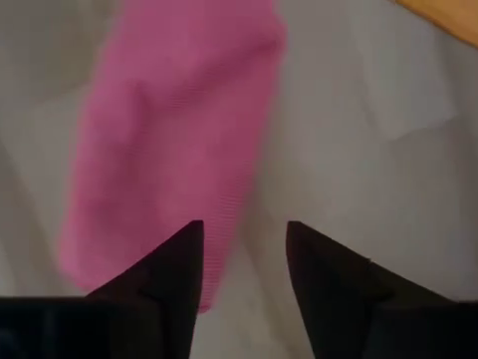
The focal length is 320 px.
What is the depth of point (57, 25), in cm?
17.4
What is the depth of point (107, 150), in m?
0.171
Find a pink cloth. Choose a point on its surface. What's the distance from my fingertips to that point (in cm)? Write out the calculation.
Where the fingertips would meet: pixel (252, 238), depth ≈ 11.0 cm
Pink cloth: pixel (183, 86), depth ≈ 17.0 cm
Forward = object depth - fingertip depth = 17.0 - 11.0 = 6.0 cm
Right of the fingertips ≈ -3.0 cm
Down from the fingertips ≈ -7.0 cm
Straight-line distance = sqrt(forward^2 + right^2 + down^2) = sqrt(6.0^2 + (-3.0)^2 + (-7.0)^2) = 9.7 cm
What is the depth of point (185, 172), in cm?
17.4
